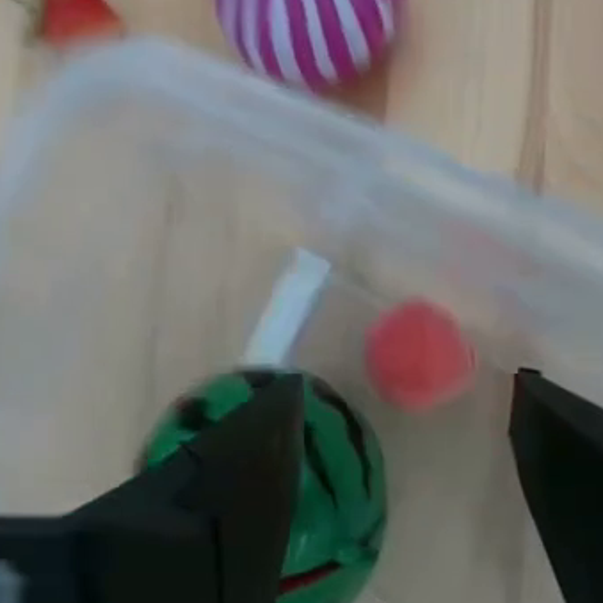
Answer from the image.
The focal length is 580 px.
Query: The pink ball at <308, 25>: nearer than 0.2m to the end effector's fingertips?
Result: Yes.
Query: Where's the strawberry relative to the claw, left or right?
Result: Left.
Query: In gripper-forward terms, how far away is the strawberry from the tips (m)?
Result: 0.111m.
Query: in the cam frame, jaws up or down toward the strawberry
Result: Up.
